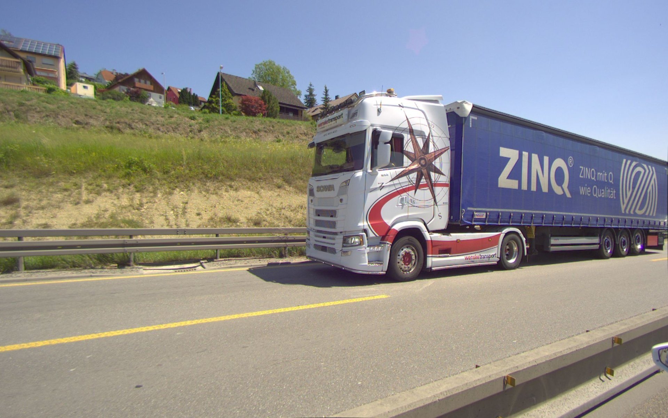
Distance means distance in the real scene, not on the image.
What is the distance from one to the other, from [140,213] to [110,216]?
0.94 meters

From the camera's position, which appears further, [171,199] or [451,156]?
[171,199]

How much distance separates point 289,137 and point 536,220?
28.5 meters

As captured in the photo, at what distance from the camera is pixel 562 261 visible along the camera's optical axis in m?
10.6

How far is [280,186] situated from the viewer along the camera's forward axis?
55.0 feet

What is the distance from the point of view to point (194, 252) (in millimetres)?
9323

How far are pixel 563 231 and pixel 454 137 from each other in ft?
21.8

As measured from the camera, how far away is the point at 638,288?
7038mm

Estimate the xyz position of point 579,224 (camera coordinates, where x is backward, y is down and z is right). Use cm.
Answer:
(-1240, 45, 878)

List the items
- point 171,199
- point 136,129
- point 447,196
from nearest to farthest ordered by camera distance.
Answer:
1. point 447,196
2. point 171,199
3. point 136,129

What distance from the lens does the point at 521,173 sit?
9510 millimetres

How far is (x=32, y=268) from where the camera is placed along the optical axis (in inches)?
284

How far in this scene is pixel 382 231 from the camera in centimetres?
717

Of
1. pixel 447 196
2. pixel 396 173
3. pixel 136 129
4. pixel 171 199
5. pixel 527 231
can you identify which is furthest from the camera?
pixel 136 129

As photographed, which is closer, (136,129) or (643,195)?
(643,195)

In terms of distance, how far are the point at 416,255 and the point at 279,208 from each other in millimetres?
8939

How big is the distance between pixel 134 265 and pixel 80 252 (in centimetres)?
119

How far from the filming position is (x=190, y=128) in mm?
31817

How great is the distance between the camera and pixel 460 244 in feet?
27.1

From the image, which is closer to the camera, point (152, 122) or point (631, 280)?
point (631, 280)

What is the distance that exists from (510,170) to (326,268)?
5520mm

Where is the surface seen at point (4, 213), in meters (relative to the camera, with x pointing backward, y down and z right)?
(-10.26, 0.05, -9.94)

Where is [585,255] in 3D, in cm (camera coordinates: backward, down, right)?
(-1241, 151, 900)
